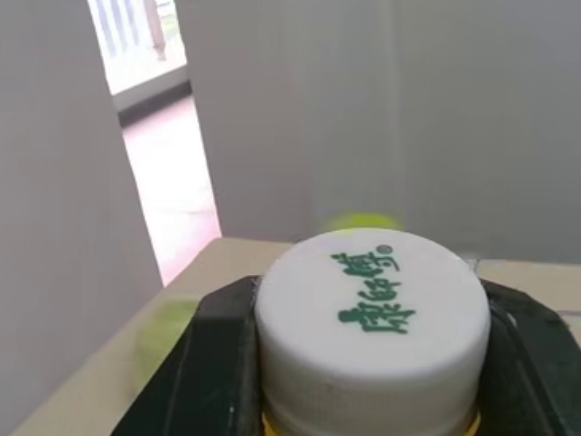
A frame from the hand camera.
pixel <565, 7> or pixel <519, 325> nearer to camera pixel <519, 325>
From where this photo was taken, how far away is pixel <357, 284> in centimetres? 8.4
Find the distance between pixel <5, 107> and pixel <357, 284>. Give it in centimetres. 82.4
For this image, determine the depth of pixel <460, 73>. Give it in centimetres. 88.4
